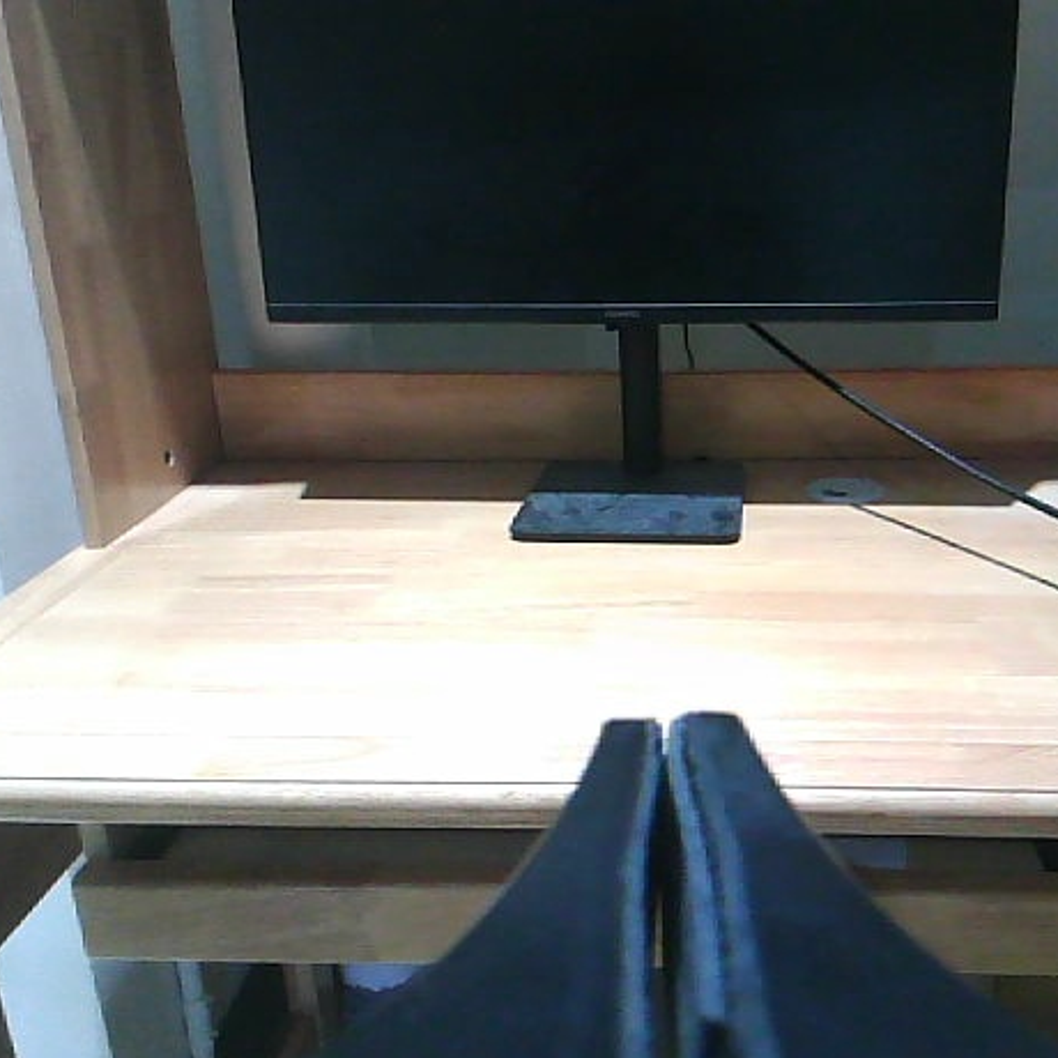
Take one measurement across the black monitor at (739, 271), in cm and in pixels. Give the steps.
Actual size ≈ 53.9 cm
Endpoints: (263, 271), (999, 271)
Apparent size = 999 - 263 = 736 px
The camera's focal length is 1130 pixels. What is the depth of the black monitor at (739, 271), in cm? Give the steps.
Depth = focal length · actual size / apparent size = 1130 · 53.9 / 736 = 82.8 cm
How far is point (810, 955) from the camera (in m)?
0.072
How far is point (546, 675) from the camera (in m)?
0.652
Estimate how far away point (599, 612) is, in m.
0.729
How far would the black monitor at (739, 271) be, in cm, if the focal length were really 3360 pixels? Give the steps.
Depth = focal length · actual size / apparent size = 3360 · 53.9 / 736 = 246.1 cm
